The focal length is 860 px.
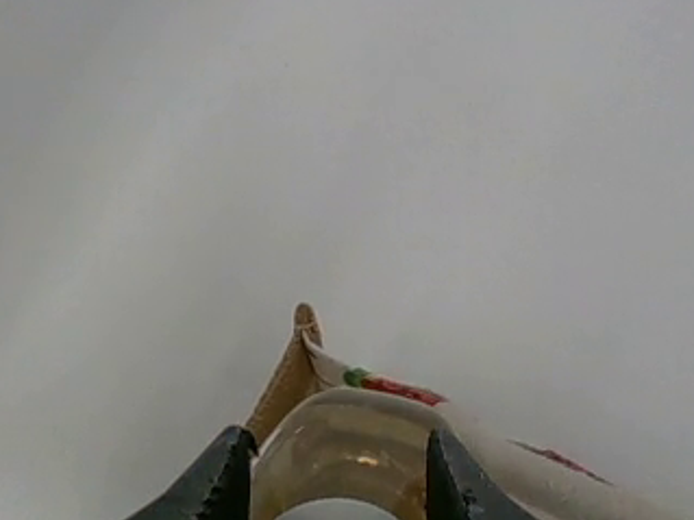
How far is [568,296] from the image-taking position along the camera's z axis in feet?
1.414

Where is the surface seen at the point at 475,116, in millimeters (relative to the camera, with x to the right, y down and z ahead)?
(72, -79, 482)

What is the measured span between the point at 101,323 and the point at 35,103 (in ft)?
0.477

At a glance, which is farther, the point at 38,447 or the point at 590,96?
the point at 590,96

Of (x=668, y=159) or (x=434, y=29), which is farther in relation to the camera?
(x=434, y=29)

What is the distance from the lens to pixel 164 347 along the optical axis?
0.423m

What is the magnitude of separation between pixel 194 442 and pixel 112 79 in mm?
222

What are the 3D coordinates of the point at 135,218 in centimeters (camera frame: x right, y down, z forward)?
(-11.2, -2.1, 45.7)

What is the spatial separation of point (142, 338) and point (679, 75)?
0.333 m

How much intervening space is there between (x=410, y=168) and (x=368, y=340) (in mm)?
103

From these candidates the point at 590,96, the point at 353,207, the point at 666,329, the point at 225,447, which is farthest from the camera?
the point at 590,96

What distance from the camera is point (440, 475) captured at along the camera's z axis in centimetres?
12.5

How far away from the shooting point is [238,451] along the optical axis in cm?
13.0

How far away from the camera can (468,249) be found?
444 mm

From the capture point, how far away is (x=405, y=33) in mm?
509

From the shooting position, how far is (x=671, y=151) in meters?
0.469

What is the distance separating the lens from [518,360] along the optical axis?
1.363 ft

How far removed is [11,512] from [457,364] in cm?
22.1

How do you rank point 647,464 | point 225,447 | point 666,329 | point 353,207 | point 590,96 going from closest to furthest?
point 225,447
point 647,464
point 666,329
point 353,207
point 590,96

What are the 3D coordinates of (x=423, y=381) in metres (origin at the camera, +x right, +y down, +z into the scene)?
(0.037, 0.060, 0.412)

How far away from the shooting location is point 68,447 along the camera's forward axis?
0.400 metres

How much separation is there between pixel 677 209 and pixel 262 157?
0.225 metres

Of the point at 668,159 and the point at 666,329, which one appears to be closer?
the point at 666,329
